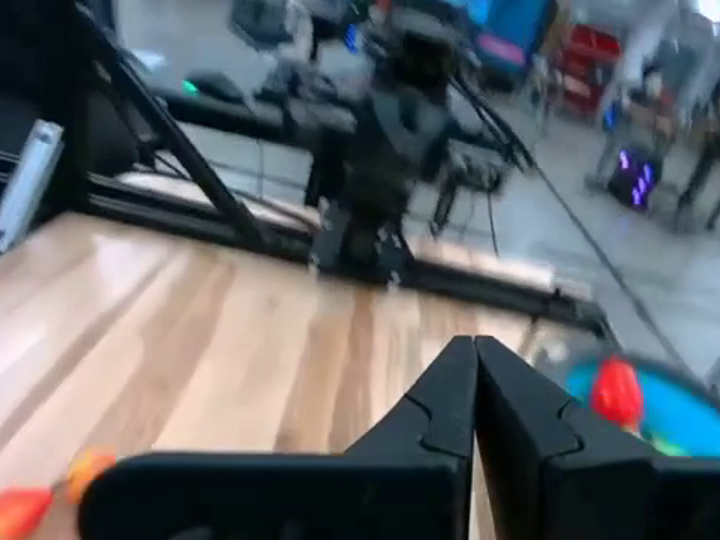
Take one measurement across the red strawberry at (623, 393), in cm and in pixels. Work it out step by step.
Real span ≈ 4.4 cm
Endpoints: (594, 379), (642, 403)
Span in the image = sqrt((642 - 594)^2 + (403 - 379)^2) = 54 px
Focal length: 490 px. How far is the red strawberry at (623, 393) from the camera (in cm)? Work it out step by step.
Depth = focal length * real span / span in the image = 490 * 4.4 / 54 = 39.9 cm
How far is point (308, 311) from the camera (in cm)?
57.1
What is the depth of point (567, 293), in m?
0.77
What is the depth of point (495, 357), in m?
0.09
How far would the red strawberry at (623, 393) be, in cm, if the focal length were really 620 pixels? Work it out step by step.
Depth = focal length * real span / span in the image = 620 * 4.4 / 54 = 50.5 cm
